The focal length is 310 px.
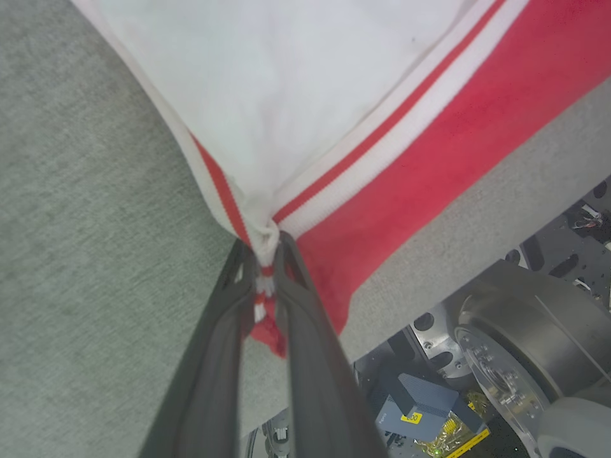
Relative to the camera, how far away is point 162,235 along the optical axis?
102 millimetres

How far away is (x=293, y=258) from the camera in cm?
9.2

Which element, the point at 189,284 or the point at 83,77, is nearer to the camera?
the point at 83,77

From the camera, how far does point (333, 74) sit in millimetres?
101

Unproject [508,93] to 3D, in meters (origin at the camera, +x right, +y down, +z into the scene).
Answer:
(0.075, -0.050, 0.118)

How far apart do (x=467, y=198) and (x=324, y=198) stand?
6.7 cm

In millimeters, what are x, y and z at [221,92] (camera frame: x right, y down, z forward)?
(-25, -41, 90)

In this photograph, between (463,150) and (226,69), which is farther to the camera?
(463,150)

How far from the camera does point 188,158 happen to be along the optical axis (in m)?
0.094

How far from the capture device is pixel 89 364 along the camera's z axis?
111 millimetres

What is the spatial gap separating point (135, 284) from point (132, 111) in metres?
0.058

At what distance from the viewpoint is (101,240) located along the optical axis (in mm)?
97

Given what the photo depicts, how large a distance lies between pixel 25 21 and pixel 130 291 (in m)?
0.086

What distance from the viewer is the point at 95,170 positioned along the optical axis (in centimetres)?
9.0

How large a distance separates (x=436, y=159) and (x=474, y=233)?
0.046 meters

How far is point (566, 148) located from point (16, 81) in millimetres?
207

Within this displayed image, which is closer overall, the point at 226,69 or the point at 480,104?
the point at 226,69

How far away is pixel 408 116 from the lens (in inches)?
4.37

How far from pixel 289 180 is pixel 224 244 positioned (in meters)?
0.032

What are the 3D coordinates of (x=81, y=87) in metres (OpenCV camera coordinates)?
(-0.065, -0.041, 0.082)

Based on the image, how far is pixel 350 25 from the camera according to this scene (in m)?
0.097
